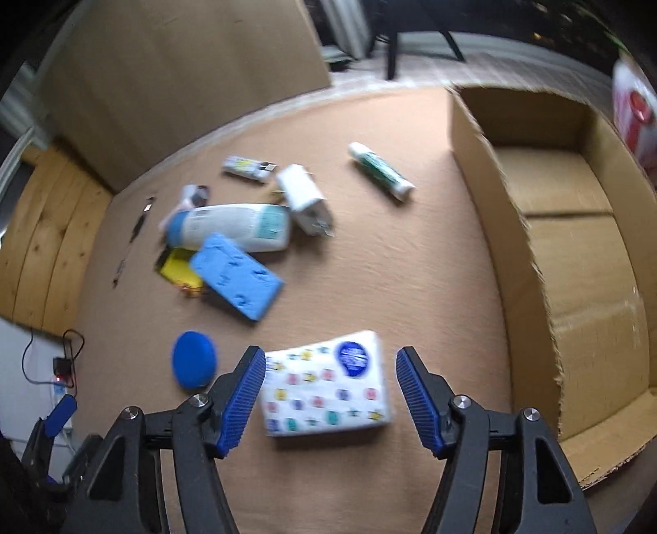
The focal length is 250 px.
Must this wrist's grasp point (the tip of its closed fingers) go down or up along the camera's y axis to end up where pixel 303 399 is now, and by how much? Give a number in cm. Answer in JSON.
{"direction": "down", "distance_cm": 2.9}

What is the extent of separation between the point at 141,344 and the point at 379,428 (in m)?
0.268

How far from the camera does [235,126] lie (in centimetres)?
31.4

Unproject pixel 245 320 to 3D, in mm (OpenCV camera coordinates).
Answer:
(-68, 29, 195)

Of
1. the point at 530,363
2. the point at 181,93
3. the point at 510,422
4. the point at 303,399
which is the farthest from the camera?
the point at 181,93

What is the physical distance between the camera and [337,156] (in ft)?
0.726

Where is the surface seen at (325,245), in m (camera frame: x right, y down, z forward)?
(-0.003, -0.030, 0.193)

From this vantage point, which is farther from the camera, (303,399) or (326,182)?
(326,182)

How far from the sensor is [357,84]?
0.266 m

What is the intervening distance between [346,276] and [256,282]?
67mm

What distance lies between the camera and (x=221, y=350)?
19.3 cm

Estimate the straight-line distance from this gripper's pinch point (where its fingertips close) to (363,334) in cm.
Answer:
2.3

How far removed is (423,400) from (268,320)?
136 millimetres

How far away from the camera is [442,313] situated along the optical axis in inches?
5.96

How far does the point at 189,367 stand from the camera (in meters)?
0.181

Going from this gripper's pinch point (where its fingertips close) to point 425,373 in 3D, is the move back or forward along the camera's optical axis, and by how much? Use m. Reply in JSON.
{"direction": "back", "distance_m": 0.039}

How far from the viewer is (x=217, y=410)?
69 mm

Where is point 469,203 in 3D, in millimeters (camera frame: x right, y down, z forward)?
(108, -63, 167)

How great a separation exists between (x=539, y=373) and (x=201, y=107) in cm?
49.0

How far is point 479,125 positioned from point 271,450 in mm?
308

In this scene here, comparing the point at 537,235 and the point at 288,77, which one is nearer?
the point at 537,235

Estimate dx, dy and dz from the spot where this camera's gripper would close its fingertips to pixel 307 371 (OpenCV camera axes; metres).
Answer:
(-0.013, 0.013, 0.009)

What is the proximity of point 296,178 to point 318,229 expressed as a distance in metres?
0.044

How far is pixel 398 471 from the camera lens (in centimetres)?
12.6

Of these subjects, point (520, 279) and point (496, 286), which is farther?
point (496, 286)

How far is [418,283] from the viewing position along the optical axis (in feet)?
0.533

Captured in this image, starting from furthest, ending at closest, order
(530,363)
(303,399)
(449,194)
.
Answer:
(449,194)
(303,399)
(530,363)
